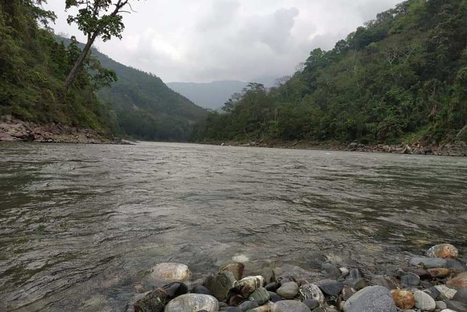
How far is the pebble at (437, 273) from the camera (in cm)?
251.0
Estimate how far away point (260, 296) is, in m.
2.082
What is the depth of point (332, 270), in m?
2.496
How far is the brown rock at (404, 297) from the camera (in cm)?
202.0
